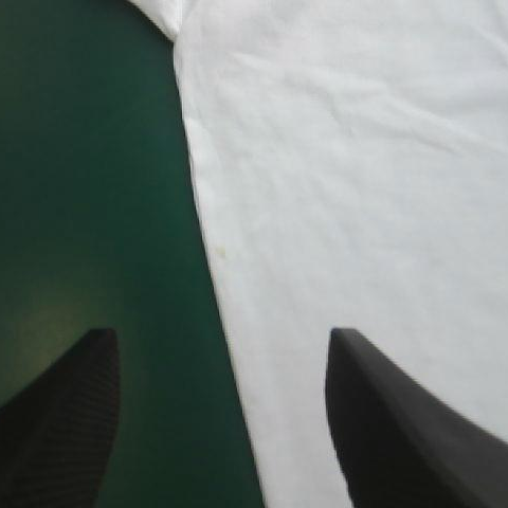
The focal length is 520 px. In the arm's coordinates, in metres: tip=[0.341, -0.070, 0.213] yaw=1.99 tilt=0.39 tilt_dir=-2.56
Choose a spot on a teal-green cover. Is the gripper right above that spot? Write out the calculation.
Teal-green cover: at (24, 159)
Spot straight below the gripper: (241, 304)
Error right in the image ≈ -0.104 m
Error up in the image ≈ 0.071 m
Image right, in the arm's axes = (cos(yaw), sin(yaw)) = (cos(1.99), sin(1.99)) = (-0.407, 0.913)
Image up, in the arm's axes = (-sin(yaw), cos(yaw)) = (-0.913, -0.407)
Move = error right · image right + error up · image up = -0.104 · (-0.407, 0.913) + 0.071 · (-0.913, -0.407) = (-0.022, -0.124) m
Target = tip + move = (0.341, -0.070) + (-0.022, -0.124) = (0.319, -0.194) m
Length of the move = √((-0.022)² + (-0.124)²) = 0.126 m
Lined up (within 0.02 m)? 0.126 ≥ 0.02, so no
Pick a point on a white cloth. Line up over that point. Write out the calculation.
White cloth: at (384, 159)
Spot straight below the gripper: (241, 304)
Error right in the image ≈ 0.067 m
Error up in the image ≈ 0.063 m
Image right, in the arm's axes = (cos(yaw), sin(yaw)) = (cos(1.99), sin(1.99)) = (-0.407, 0.913)
Image up, in the arm's axes = (-sin(yaw), cos(yaw)) = (-0.913, -0.407)
Move = error right · image right + error up · image up = 0.067 · (-0.407, 0.913) + 0.063 · (-0.913, -0.407) = (-0.085, 0.036) m
Target = tip + move = (0.341, -0.070) + (-0.085, 0.036) = (0.256, -0.034) m
Length of the move = √((-0.085)² + 0.036²) = 0.092 m
Lined up before moving (within 0.02 m)? 0.092 ≥ 0.02, so no
